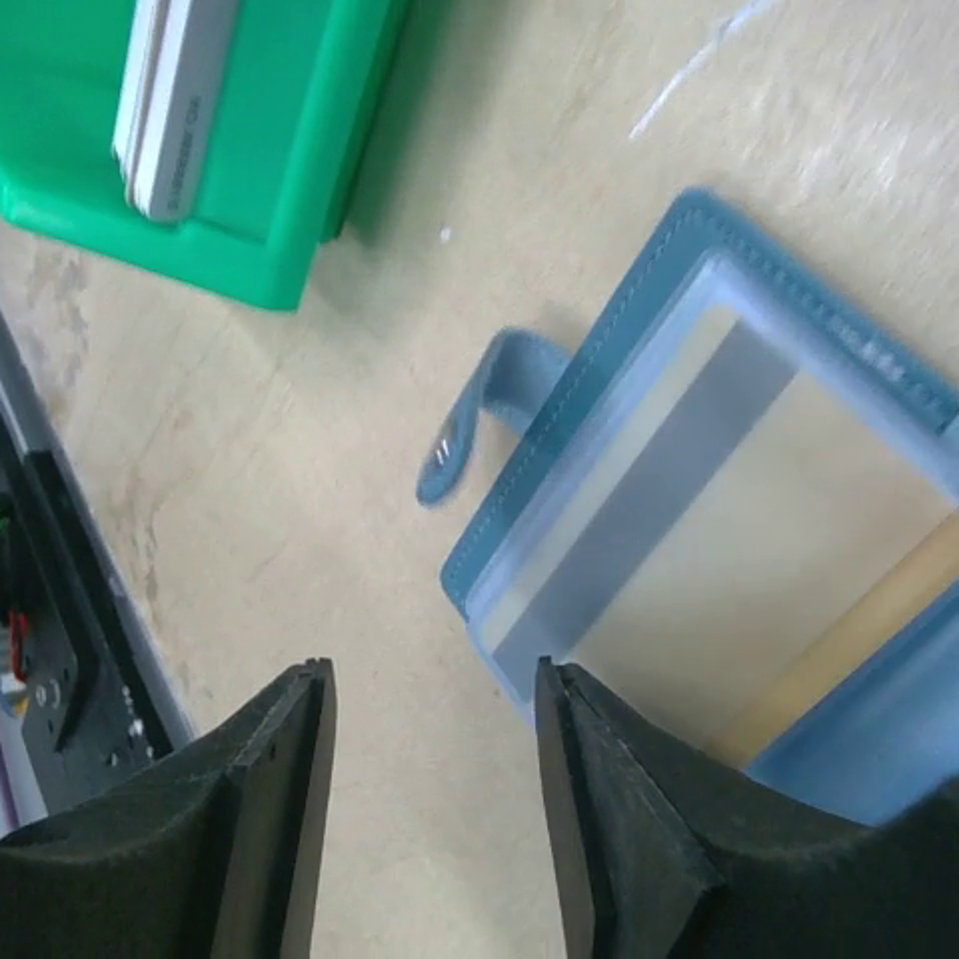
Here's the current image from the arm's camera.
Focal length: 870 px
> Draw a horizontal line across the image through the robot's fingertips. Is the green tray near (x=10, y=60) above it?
yes
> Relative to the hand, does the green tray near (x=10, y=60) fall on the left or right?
left
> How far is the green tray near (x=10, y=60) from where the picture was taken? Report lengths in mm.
238 millimeters
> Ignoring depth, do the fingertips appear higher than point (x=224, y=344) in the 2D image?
no
